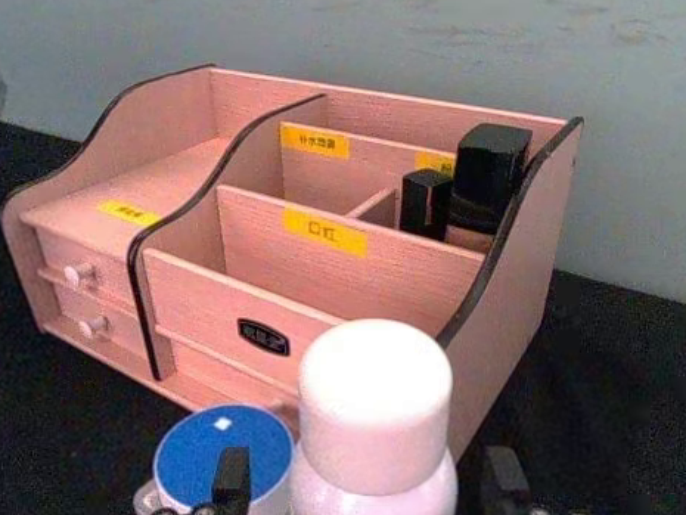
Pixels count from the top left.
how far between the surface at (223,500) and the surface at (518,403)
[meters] 0.217 meters.
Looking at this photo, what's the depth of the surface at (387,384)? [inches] 4.8 inches.
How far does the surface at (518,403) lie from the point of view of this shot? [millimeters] 317 millimeters.
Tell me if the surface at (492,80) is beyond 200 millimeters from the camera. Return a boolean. True
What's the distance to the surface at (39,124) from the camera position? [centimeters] 76.7 centimeters.
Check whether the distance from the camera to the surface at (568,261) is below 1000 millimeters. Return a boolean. True
